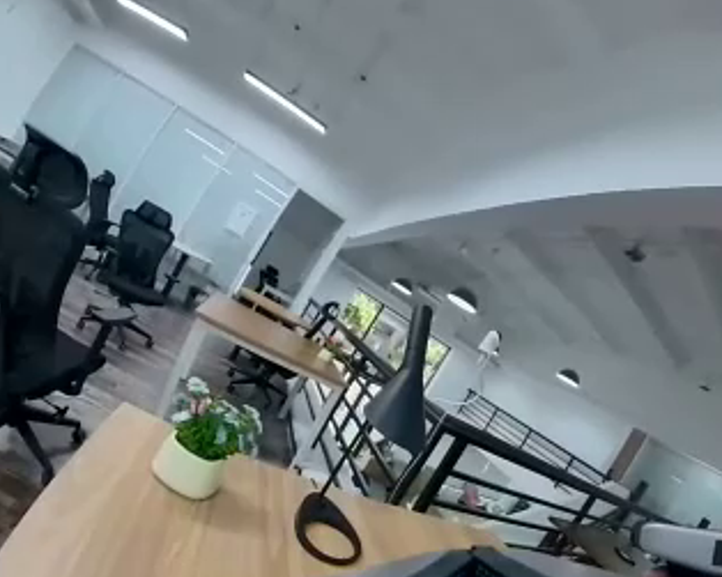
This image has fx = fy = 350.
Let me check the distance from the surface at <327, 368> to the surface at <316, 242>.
366.0 centimeters
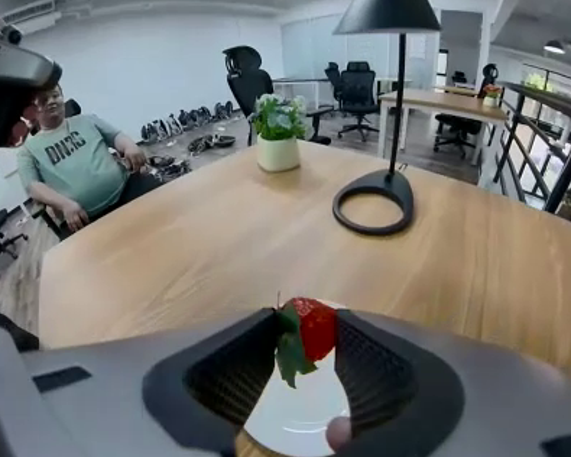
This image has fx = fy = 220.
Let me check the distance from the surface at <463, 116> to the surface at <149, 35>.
554.6 centimeters
